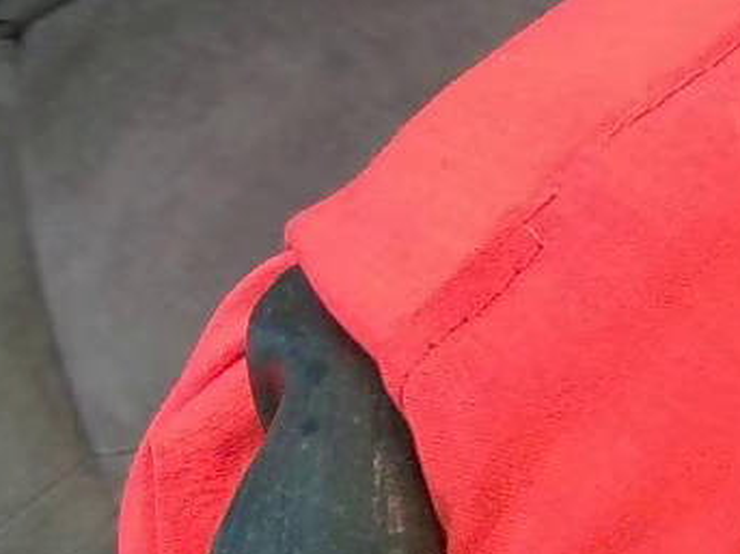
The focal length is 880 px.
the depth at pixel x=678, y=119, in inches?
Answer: 2.4in or so.
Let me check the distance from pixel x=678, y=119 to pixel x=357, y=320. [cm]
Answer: They're about 2.8cm apart.
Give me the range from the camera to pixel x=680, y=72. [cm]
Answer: 6.5cm from the camera.
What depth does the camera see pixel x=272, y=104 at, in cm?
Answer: The depth is 56.3cm.
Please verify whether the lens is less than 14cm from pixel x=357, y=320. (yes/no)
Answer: Yes
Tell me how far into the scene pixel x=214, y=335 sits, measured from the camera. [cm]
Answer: The camera is 10.7cm from pixel x=214, y=335.
